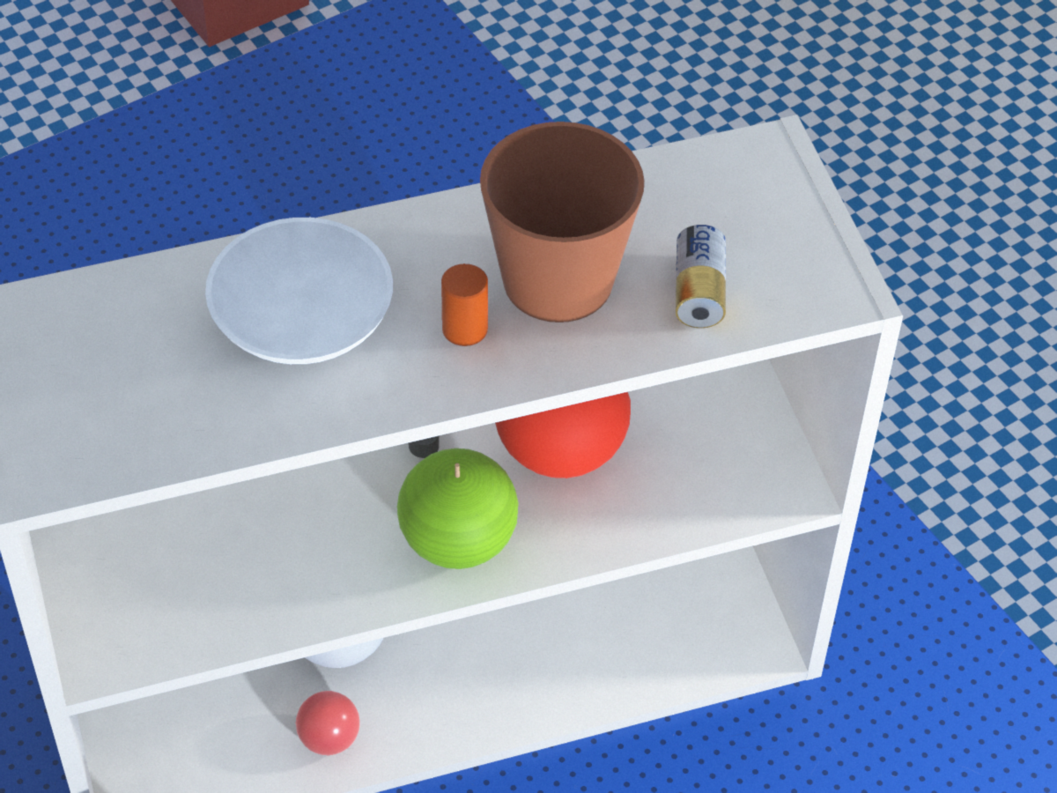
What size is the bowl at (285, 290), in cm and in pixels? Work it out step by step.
Physical span ≈ 9.5 cm
Opposite edges: (205, 290), (392, 290)
Span in the image = 392 - 205 = 187 px
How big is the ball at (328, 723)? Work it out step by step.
Physical span ≈ 3.9 cm
Opposite edges: (328, 691), (328, 754)
Span in the image = 754 - 691 = 63 px
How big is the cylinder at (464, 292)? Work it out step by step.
Physical span ≈ 4.4 cm
Opposite edges: (464, 263), (464, 345)
Span in the image = 345 - 263 = 82 px
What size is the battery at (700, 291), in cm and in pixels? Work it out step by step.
Physical span ≈ 5.6 cm
Opposite edges: (700, 225), (700, 328)
Span in the image = 328 - 225 = 103 px
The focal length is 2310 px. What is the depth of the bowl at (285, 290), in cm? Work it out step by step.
Depth = focal length · physical span / span in the image = 2310 · 9.5 / 187 = 117.4 cm
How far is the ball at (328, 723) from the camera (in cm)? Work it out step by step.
Depth = focal length · physical span / span in the image = 2310 · 3.9 / 63 = 143.0 cm
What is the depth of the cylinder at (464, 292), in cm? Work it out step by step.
Depth = focal length · physical span / span in the image = 2310 · 4.4 / 82 = 124.0 cm
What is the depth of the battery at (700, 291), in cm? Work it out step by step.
Depth = focal length · physical span / span in the image = 2310 · 5.6 / 103 = 125.6 cm
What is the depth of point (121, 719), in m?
1.46
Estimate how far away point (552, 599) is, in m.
1.52
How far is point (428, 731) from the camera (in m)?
1.46
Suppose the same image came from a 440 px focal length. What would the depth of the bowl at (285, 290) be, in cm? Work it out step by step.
Depth = focal length · physical span / span in the image = 440 · 9.5 / 187 = 22.4 cm
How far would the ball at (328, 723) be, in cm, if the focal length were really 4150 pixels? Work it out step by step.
Depth = focal length · physical span / span in the image = 4150 · 3.9 / 63 = 256.9 cm
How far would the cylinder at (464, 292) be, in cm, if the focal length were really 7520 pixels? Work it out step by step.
Depth = focal length · physical span / span in the image = 7520 · 4.4 / 82 = 403.5 cm
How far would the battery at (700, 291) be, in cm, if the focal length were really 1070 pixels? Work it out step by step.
Depth = focal length · physical span / span in the image = 1070 · 5.6 / 103 = 58.2 cm
